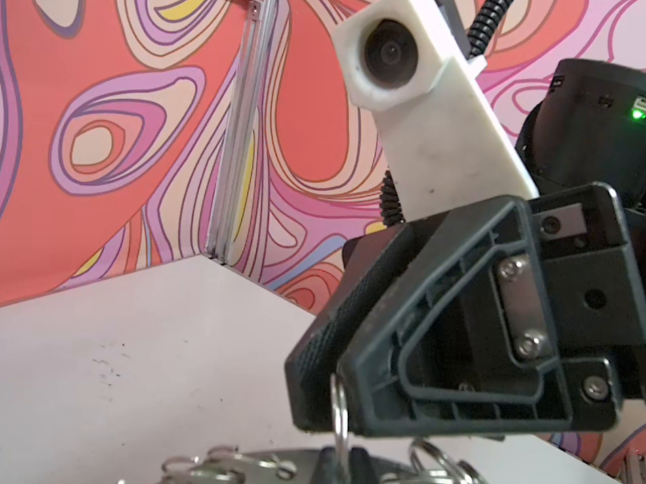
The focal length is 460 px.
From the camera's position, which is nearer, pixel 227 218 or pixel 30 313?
pixel 30 313

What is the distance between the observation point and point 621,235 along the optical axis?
13.5 centimetres

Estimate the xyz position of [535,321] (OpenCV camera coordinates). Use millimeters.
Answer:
(62, 22, 132)

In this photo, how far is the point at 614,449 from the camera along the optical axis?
615 mm

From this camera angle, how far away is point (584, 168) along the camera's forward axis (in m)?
0.188

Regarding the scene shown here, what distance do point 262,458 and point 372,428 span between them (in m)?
0.026

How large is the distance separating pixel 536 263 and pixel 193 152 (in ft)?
2.413

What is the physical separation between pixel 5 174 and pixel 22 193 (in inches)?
1.25

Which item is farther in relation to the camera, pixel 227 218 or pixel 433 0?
pixel 227 218

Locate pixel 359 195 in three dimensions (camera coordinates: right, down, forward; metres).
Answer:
(0.062, -0.073, 0.751)

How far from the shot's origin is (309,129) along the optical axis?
0.782m

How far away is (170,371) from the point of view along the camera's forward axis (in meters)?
0.539

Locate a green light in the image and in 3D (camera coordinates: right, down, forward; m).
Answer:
[639, 114], at (0.126, -0.048, 0.174)

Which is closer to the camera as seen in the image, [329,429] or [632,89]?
[329,429]

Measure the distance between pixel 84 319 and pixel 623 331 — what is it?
0.599 m

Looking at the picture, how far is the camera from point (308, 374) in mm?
102

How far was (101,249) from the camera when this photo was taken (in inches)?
27.86

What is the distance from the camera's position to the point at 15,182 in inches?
22.57
